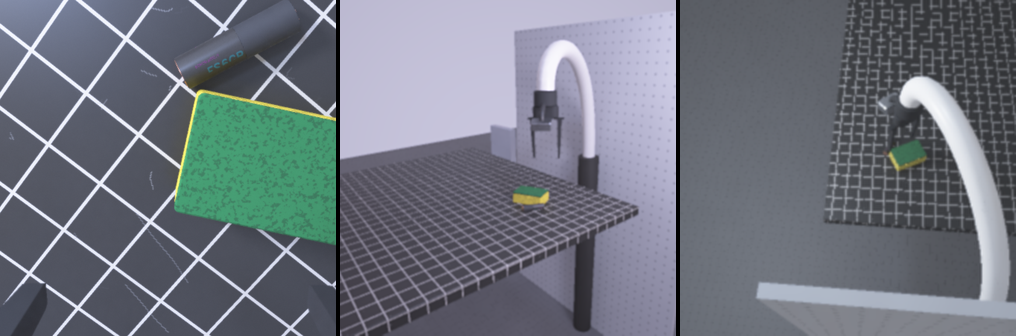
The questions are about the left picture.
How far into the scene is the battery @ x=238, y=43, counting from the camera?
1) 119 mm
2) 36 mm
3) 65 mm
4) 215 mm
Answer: 4
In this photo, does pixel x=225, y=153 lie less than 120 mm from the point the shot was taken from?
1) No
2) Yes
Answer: 1
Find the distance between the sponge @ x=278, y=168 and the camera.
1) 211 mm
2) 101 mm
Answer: 1
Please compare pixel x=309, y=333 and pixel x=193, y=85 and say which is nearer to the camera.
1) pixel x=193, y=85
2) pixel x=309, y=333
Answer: 1
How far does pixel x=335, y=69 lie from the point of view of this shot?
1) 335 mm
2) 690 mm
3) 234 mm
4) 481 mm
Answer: 3
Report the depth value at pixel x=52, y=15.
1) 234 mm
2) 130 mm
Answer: 1
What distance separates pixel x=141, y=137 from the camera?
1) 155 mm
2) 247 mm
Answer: 2
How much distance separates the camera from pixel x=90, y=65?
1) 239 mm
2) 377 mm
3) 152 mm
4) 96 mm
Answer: 1
